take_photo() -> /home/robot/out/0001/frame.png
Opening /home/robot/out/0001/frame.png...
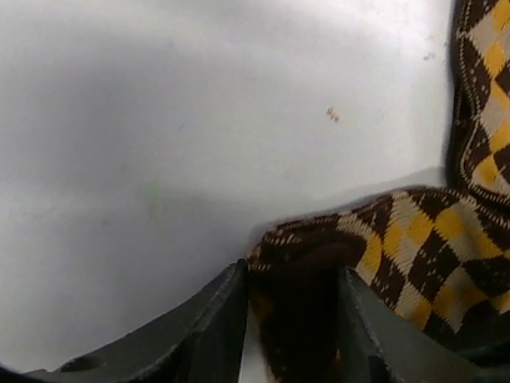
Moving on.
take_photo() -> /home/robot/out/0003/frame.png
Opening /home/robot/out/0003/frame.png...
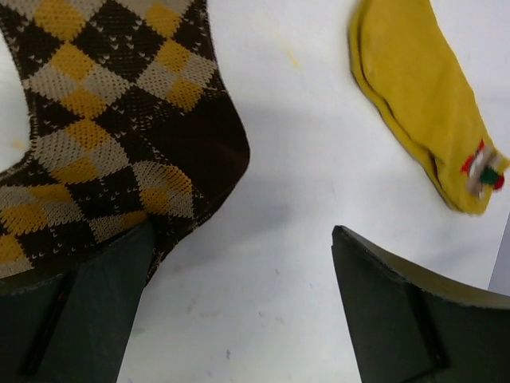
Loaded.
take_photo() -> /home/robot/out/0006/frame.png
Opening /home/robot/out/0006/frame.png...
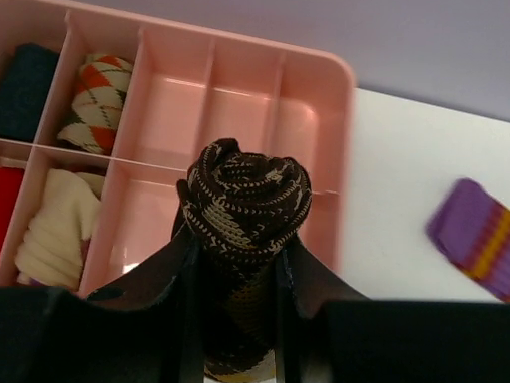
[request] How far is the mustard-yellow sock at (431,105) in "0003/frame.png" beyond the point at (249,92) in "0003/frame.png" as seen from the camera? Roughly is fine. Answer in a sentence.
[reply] From the camera, the mustard-yellow sock at (431,105) in "0003/frame.png" is more distant than the point at (249,92) in "0003/frame.png" by 3 in.
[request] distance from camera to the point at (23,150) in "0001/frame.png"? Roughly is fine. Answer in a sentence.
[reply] The z-distance from the camera to the point at (23,150) in "0001/frame.png" is 5 in.
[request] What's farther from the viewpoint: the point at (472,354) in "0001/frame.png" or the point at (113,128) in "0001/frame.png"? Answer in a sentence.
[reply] Of the point at (472,354) in "0001/frame.png" and the point at (113,128) in "0001/frame.png", the one with the larger depth is the point at (472,354) in "0001/frame.png".
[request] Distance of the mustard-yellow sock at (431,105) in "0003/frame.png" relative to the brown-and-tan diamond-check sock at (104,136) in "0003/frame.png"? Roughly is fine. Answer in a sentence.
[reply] The actual distance between the brown-and-tan diamond-check sock at (104,136) in "0003/frame.png" and the mustard-yellow sock at (431,105) in "0003/frame.png" is close to 10 in.
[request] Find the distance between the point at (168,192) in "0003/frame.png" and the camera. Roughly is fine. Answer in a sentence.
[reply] The point at (168,192) in "0003/frame.png" is at a depth of 5 in.
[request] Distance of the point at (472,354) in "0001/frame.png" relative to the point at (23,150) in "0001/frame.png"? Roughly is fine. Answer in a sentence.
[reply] The distance from the point at (23,150) in "0001/frame.png" to the point at (472,354) in "0001/frame.png" is 6 in.
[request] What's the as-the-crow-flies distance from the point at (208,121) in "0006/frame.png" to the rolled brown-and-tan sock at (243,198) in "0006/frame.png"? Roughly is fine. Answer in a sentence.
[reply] The actual distance between the point at (208,121) in "0006/frame.png" and the rolled brown-and-tan sock at (243,198) in "0006/frame.png" is close to 11 in.
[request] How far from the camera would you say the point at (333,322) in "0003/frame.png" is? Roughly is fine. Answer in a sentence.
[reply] From where the picture was taken, the point at (333,322) in "0003/frame.png" is about 10 in away.
